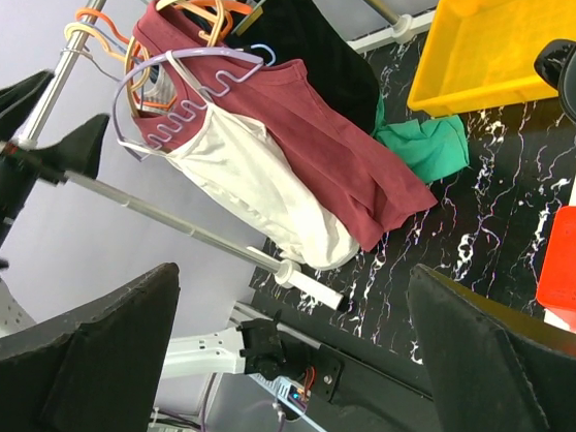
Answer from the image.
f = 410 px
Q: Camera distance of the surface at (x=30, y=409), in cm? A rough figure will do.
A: 7 cm
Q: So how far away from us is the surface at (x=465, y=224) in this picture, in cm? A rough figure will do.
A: 61 cm
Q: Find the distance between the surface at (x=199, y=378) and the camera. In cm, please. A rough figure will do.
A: 97 cm
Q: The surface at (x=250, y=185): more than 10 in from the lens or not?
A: yes
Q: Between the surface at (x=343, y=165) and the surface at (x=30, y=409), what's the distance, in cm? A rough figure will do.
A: 64 cm
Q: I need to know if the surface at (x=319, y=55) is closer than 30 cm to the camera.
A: no
